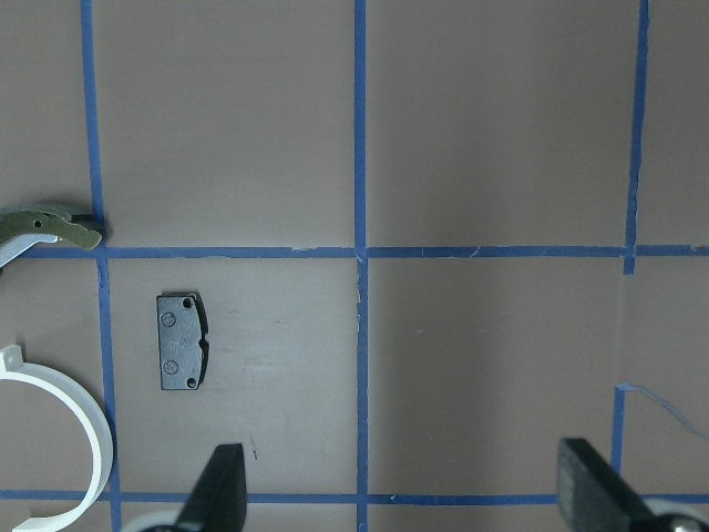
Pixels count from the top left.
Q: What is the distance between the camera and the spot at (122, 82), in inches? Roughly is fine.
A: 18 in
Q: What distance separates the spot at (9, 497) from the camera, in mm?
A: 502 mm
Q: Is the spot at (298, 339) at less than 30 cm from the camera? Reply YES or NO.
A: NO
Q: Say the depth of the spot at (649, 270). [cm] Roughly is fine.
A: 47 cm
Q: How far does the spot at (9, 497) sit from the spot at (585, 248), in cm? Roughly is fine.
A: 60 cm
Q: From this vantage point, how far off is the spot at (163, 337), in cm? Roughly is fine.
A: 47 cm
